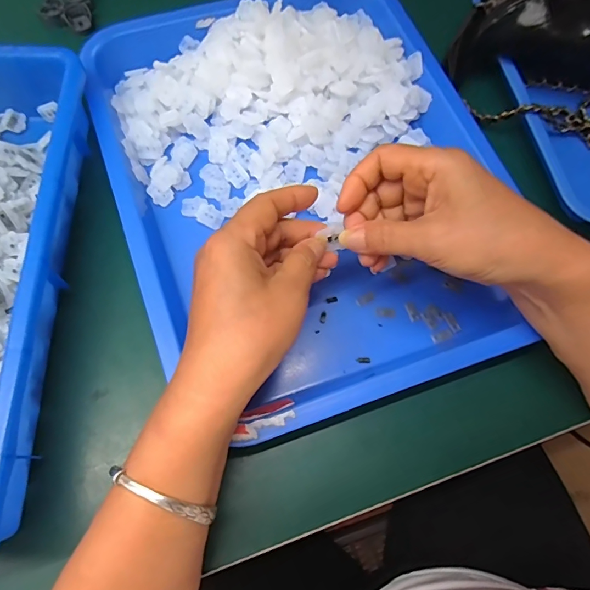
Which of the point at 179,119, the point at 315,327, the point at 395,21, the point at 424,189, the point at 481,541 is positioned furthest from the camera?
the point at 481,541

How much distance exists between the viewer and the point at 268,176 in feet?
1.154

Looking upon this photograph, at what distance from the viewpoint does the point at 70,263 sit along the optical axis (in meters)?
0.327

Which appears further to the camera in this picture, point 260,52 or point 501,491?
point 501,491

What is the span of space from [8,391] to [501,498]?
1.774 ft

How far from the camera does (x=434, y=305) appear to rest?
34.2cm

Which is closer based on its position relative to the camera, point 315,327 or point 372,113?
point 315,327

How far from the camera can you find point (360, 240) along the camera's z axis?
0.280 m

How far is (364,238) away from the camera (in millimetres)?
278

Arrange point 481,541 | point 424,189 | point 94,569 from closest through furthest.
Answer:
point 94,569 → point 424,189 → point 481,541

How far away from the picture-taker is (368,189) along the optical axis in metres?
0.286

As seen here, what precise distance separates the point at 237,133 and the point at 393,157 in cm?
16.3

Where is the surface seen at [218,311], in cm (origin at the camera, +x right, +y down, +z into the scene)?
(-4.0, 0.9, 21.4)

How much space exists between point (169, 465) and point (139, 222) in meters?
0.188

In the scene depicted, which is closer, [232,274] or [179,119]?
[232,274]

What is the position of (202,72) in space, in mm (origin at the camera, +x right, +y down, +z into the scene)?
(-82, -193, 375)

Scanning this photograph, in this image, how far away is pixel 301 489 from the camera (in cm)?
28.9

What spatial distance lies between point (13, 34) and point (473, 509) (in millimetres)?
731

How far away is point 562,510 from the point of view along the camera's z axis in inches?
21.29

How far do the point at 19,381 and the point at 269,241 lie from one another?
173 millimetres

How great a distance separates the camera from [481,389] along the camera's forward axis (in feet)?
1.068

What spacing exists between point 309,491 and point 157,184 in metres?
0.270

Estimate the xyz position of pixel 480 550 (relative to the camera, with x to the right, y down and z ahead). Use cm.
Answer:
(21.8, 30.3, 49.5)
